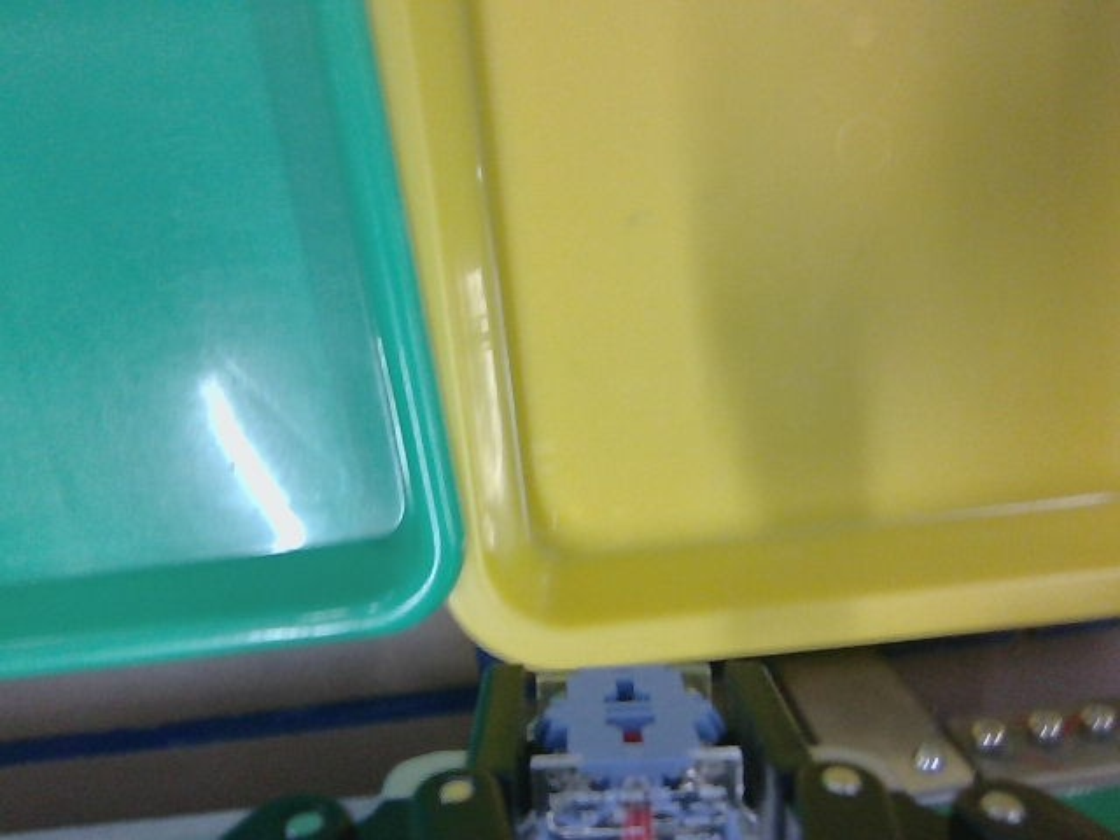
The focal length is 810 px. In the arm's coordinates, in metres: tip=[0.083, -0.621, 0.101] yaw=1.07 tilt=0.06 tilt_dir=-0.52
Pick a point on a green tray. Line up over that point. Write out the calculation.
Green tray: at (228, 482)
Spot straight below the gripper: (623, 713)
Error right in the picture ≈ -0.114 m
Error up in the picture ≈ 0.025 m
Picture right, in the arm's axes = (cos(yaw), sin(yaw)) = (cos(1.07), sin(1.07)) = (0.480, 0.877)
Picture up, in the arm's axes = (-sin(yaw), cos(yaw)) = (-0.877, 0.480)
Move = error right · picture right + error up · picture up = -0.114 · (0.480, 0.877) + 0.025 · (-0.877, 0.480) = (-0.077, -0.088) m
Goal = tip + move = (0.083, -0.621) + (-0.077, -0.088) = (0.006, -0.709) m
Distance to move = √((-0.077)² + (-0.088)²) = 0.117 m
Already lined up (within 0.02 m)? 0.117 ≥ 0.02, so no
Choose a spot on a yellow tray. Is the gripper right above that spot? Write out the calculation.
Yellow tray: at (772, 261)
Spot straight below the gripper: (623, 713)
Error right in the picture ≈ 0.050 m
Error up in the picture ≈ 0.088 m
Picture right, in the arm's axes = (cos(yaw), sin(yaw)) = (cos(1.07), sin(1.07)) = (0.480, 0.877)
Picture up, in the arm's axes = (-sin(yaw), cos(yaw)) = (-0.877, 0.480)
Move = error right · picture right + error up · picture up = 0.050 · (0.480, 0.877) + 0.088 · (-0.877, 0.480) = (-0.053, 0.086) m
Goal = tip + move = (0.083, -0.621) + (-0.053, 0.086) = (0.030, -0.535) m
Distance to move = √((-0.053)² + 0.086²) = 0.101 m
Lined up (within 0.02 m)? 0.101 ≥ 0.02, so no
